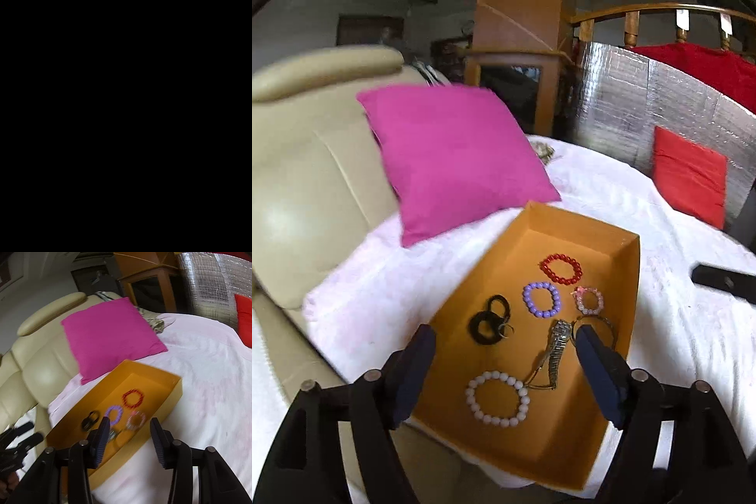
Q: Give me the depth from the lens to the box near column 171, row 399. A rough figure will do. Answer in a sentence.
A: The z-distance from the camera to the box near column 171, row 399 is 9 in.
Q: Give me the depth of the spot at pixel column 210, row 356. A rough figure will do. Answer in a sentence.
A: The z-distance from the camera to the spot at pixel column 210, row 356 is 14 in.
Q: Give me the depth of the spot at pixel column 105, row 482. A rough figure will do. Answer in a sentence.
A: The z-distance from the camera to the spot at pixel column 105, row 482 is 7 in.
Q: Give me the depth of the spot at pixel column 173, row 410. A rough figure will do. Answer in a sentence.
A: The z-distance from the camera to the spot at pixel column 173, row 410 is 10 in.
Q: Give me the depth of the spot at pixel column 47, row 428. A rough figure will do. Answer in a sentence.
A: The z-distance from the camera to the spot at pixel column 47, row 428 is 16 in.
